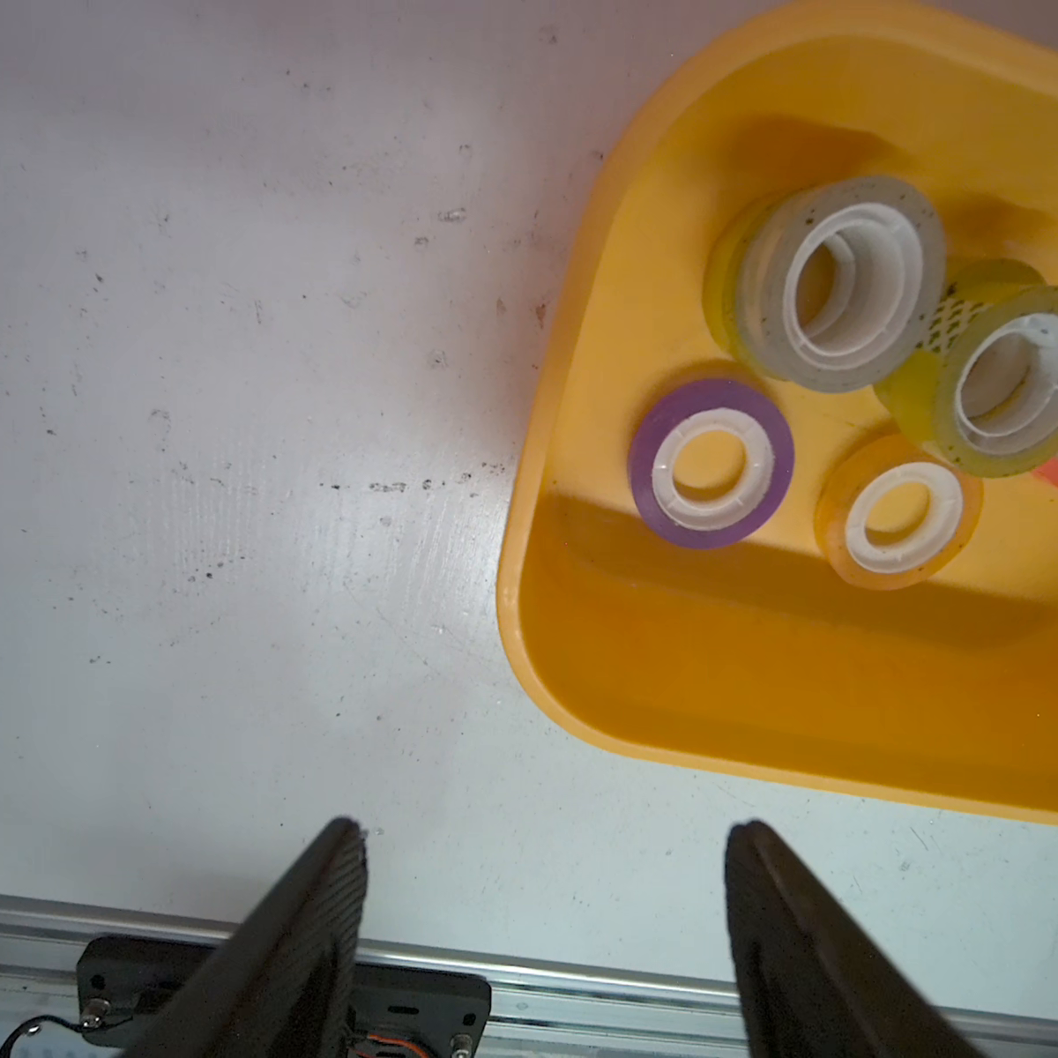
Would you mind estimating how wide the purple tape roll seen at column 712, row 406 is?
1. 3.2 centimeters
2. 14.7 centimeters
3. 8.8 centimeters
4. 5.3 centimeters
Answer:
4
